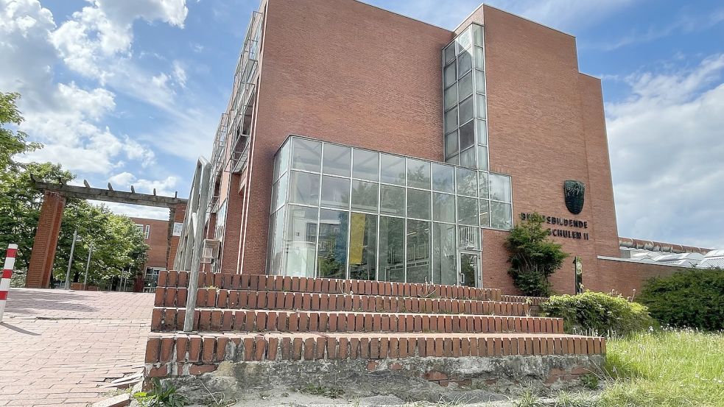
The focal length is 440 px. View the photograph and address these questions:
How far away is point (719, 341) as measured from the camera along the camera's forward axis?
8805 mm

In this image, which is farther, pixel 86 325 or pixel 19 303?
pixel 19 303

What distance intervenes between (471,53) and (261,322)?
16.2 meters

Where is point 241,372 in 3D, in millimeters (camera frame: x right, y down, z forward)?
(-1020, 1439, 3711)

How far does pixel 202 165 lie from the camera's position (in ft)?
14.4

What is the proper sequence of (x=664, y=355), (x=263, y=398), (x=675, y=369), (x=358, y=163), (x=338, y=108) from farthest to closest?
(x=338, y=108)
(x=358, y=163)
(x=664, y=355)
(x=675, y=369)
(x=263, y=398)

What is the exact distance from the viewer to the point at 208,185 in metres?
4.41

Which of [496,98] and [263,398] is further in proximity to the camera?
[496,98]

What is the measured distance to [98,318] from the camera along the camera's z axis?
8.16m

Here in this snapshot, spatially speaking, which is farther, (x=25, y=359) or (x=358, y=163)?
(x=358, y=163)

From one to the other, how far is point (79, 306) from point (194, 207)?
25.3 ft

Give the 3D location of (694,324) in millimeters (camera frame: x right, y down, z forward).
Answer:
(9748, 3545, 12820)

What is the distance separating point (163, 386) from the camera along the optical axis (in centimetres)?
344

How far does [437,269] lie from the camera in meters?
14.0

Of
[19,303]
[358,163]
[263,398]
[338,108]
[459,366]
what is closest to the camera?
[263,398]

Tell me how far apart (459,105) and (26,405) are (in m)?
16.9

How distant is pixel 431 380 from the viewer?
4367mm

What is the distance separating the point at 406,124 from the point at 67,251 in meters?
25.2

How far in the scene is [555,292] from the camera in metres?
16.3

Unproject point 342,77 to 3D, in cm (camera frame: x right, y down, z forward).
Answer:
(-75, -477, 1656)

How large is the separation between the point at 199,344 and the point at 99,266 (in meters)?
36.6

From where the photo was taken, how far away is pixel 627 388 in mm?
4539

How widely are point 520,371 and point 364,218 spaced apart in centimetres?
861
